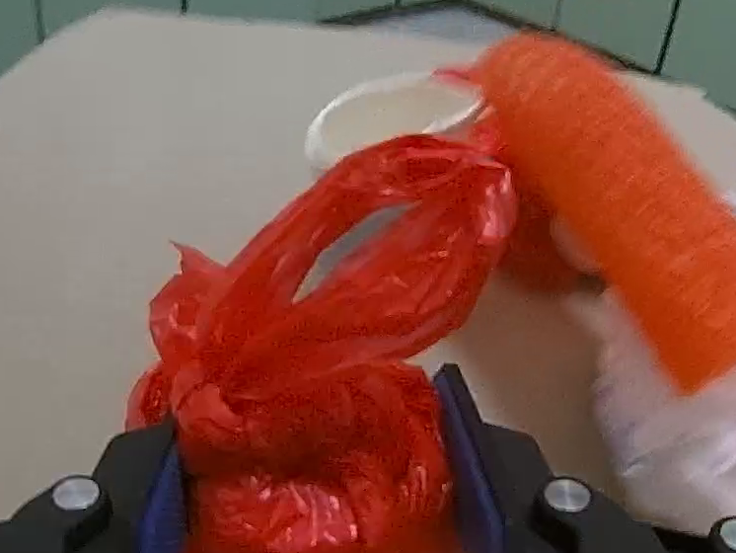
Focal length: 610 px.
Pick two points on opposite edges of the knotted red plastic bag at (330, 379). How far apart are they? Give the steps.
Actual size ≈ 5.3 cm
Edges: (153, 347), (436, 399)
Size in pixels = √((436 − 153)² + (399 − 347)²) = 288 px
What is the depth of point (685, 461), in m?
0.137
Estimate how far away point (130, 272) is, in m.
0.235
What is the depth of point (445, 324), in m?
0.104
